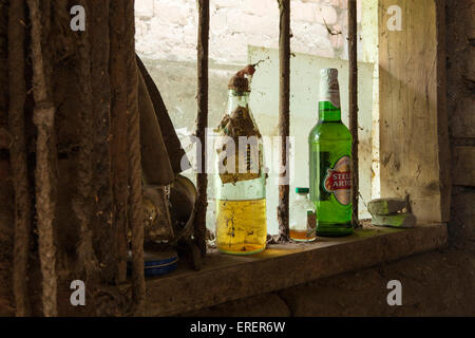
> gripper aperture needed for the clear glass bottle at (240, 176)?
Approx. 7.3 centimetres
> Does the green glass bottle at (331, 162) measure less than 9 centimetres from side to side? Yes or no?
Yes
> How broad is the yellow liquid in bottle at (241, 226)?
Approx. 7.2 centimetres
